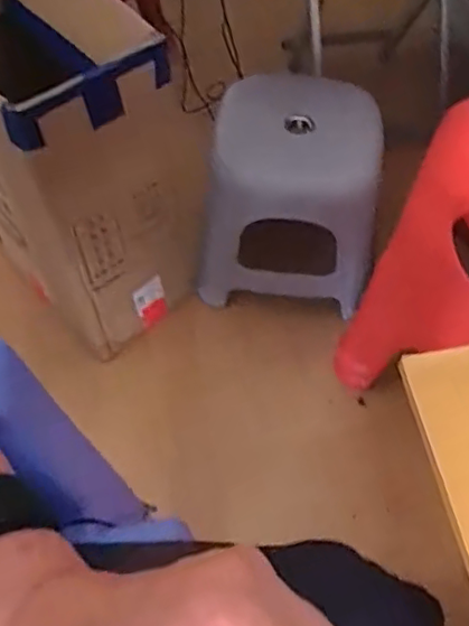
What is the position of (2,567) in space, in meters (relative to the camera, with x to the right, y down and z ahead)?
(-0.082, 0.090, 0.256)

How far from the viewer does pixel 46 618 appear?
24.0cm

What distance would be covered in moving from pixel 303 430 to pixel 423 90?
94.6 centimetres

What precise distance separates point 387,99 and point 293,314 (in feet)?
2.647

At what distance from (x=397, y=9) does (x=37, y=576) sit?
4.683 ft

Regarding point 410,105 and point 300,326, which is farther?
point 410,105

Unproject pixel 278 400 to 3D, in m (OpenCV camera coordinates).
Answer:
(0.079, 0.148, 1.155)

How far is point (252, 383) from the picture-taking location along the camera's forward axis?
3.888ft

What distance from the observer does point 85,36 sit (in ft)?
3.506

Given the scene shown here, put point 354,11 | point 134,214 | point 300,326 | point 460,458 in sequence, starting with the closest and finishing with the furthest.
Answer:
point 460,458, point 134,214, point 300,326, point 354,11

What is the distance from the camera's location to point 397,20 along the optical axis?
4.635ft

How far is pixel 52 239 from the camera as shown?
37.25 inches

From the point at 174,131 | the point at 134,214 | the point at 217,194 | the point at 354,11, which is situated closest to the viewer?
the point at 174,131

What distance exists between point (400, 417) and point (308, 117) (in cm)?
49.7

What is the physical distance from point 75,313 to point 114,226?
187mm

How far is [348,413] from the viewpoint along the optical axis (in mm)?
1077

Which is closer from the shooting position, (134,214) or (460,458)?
(460,458)

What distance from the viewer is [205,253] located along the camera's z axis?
3.610 ft

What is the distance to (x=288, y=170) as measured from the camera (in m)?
1.013

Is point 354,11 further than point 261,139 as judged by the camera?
Yes

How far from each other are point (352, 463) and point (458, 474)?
22.39 inches

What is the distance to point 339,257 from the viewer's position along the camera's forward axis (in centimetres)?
104.0

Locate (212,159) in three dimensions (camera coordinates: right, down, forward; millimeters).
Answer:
(-34, -249, 1049)
